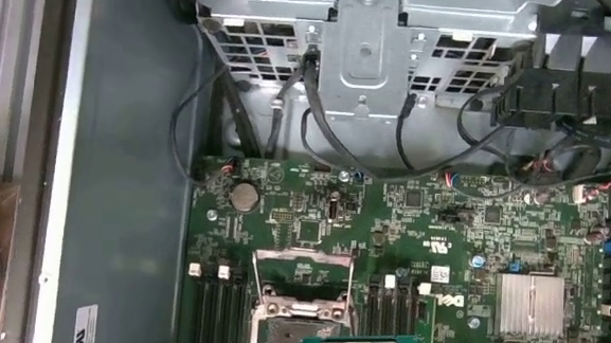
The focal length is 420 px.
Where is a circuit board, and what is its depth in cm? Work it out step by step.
Pixel: (443, 257)
Endpoints: (194, 268), (599, 313)
Span in the image = sqrt((599 - 194)^2 + (313 - 268)^2) = 407 px
Actual span: about 28.9 cm
Depth = focal length * actual span / span in the image = 420 * 28.9 / 407 = 29.8 cm
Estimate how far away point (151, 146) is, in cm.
24.7
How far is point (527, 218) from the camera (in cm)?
30.5
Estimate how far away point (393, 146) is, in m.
0.32
